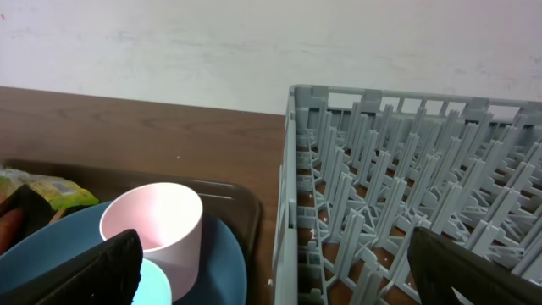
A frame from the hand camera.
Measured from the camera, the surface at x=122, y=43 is 587 millimeters away.
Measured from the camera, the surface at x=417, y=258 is 90 millimeters away.
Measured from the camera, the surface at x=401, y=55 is 516 millimeters away.
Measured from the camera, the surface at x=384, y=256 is 289 millimeters away.
